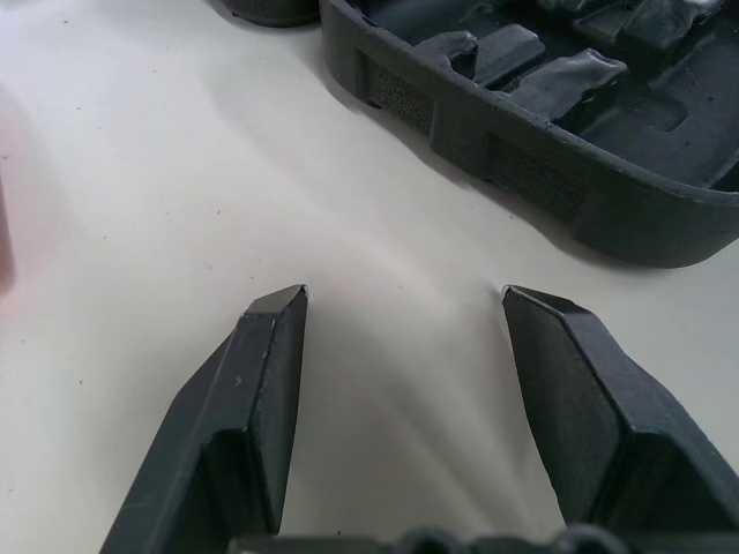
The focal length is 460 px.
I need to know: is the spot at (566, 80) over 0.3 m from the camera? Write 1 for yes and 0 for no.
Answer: 0
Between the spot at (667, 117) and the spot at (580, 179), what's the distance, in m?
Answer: 0.068 m
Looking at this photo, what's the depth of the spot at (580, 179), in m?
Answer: 0.097 m
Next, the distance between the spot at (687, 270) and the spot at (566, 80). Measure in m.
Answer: 0.062 m
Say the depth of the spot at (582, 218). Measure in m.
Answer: 0.103 m
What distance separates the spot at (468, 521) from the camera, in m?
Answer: 0.087 m
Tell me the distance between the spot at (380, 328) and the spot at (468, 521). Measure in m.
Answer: 0.044 m
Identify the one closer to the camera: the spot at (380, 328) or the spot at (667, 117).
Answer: the spot at (380, 328)
